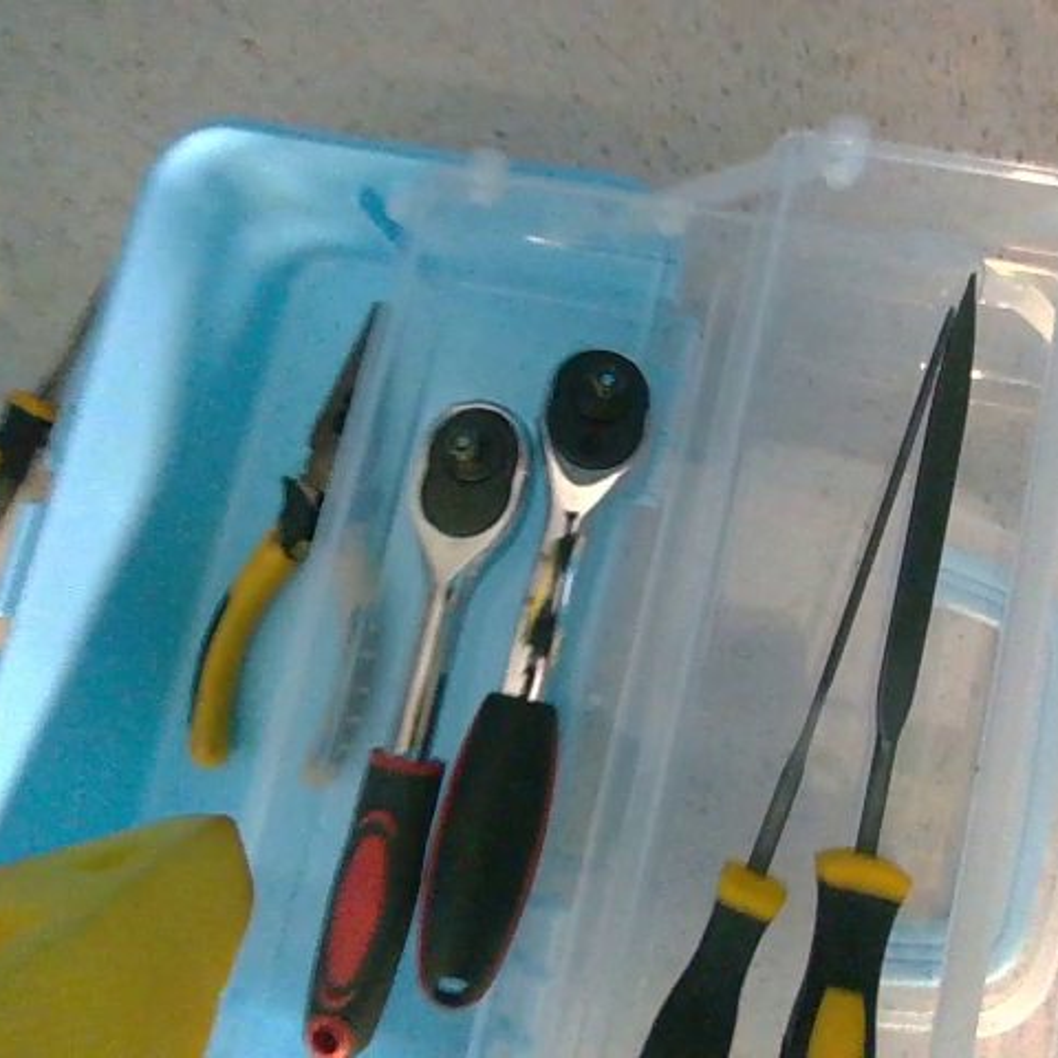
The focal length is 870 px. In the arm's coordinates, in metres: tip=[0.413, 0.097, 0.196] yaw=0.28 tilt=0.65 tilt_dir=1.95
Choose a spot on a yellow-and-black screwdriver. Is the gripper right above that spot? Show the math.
Yellow-and-black screwdriver: at (862, 887)
Spot straight below the gripper: (710, 754)
Offset right in the picture ≈ 0.030 m
Offset up in the picture ≈ -0.016 m
Picture right, in the arm's axes = (cos(yaw), sin(yaw)) = (cos(0.28), sin(0.28)) = (0.961, 0.276)
Picture up, in the arm's axes = (-sin(yaw), cos(yaw)) = (-0.276, 0.961)
Move = offset right × picture right + offset up × picture up = 0.030 × (0.961, 0.276) + (-0.016) × (-0.276, 0.961) = (0.033, -0.007) m
Goal = tip + move = (0.413, 0.097) + (0.033, -0.007) = (0.446, 0.090) m
Length of the move = √(0.033² + (-0.007)²) = 0.034 m
Lined up (within 0.02 m)? 0.034 ≥ 0.02, so no
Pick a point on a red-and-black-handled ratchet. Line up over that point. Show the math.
Red-and-black-handled ratchet: at (486, 847)
Spot straight below the gripper: (710, 754)
Offset right in the picture ≈ -0.047 m
Offset up in the picture ≈ -0.014 m
Picture right, in the arm's axes = (cos(yaw), sin(yaw)) = (cos(0.28), sin(0.28)) = (0.961, 0.276)
Picture up, in the arm's axes = (-sin(yaw), cos(yaw)) = (-0.276, 0.961)
Move = offset right × picture right + offset up × picture up = -0.047 × (0.961, 0.276) + (-0.014) × (-0.276, 0.961) = (-0.041, -0.026) m
Goal = tip + move = (0.413, 0.097) + (-0.041, -0.026) = (0.372, 0.071) m
Length of the move = √((-0.041)² + (-0.026)²) = 0.049 m
Already lined up (within 0.02 m)? 0.049 ≥ 0.02, so no
